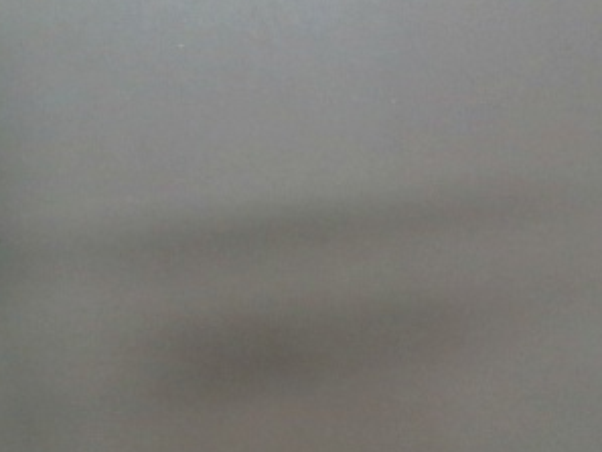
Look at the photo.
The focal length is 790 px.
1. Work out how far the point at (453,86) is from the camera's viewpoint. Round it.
Approximately 54 cm.
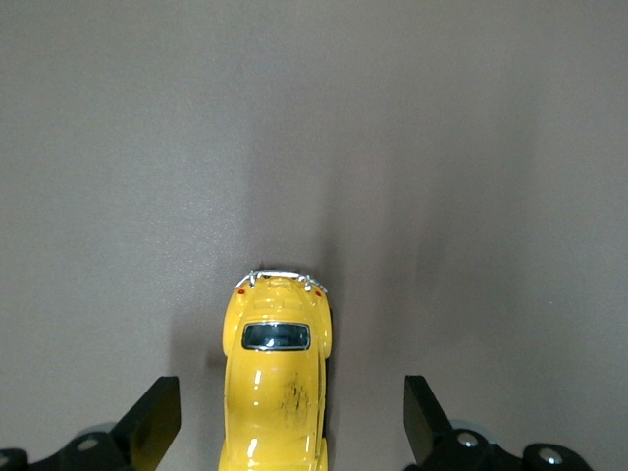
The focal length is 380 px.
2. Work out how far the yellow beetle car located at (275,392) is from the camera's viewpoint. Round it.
Approximately 14 cm.
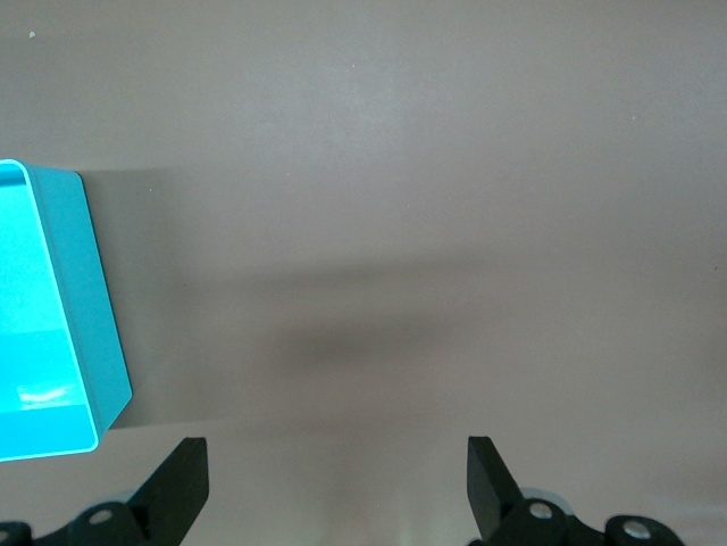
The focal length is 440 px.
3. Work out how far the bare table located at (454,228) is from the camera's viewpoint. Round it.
Approximately 55 cm.
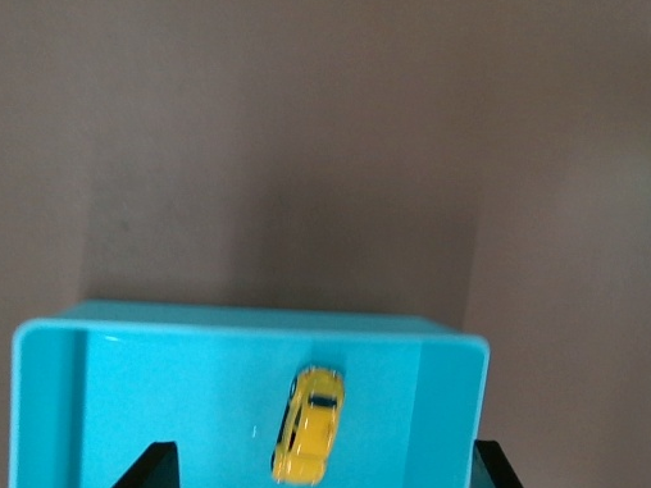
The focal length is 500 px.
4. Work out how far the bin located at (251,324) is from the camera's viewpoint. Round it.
Approximately 35 cm.
